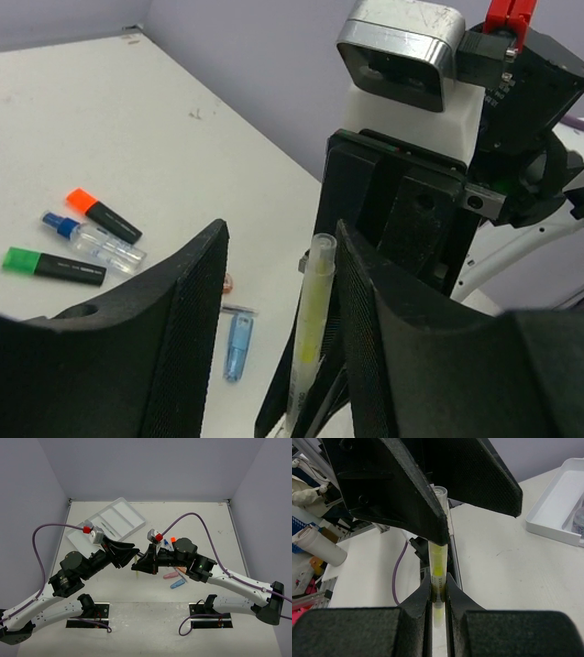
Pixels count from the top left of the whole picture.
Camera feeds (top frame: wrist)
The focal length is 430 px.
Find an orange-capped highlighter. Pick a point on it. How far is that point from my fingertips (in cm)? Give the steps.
Where the fingertips would meet: pixel (276, 248), depth: about 14.8 cm
Orange-capped highlighter: pixel (103, 217), depth: about 55.4 cm
Forward = object depth - fingertip depth = 55.4 - 14.8 = 40.6 cm
Right of the fingertips: about -24.9 cm
Down from the fingertips: about 2.8 cm
Straight-line distance = sqrt(forward^2 + right^2 + down^2) = sqrt(40.6^2 + (-24.9)^2 + 2.8^2) = 47.7 cm
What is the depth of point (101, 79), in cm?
76.5
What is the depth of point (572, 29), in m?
0.62
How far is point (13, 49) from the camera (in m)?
0.74
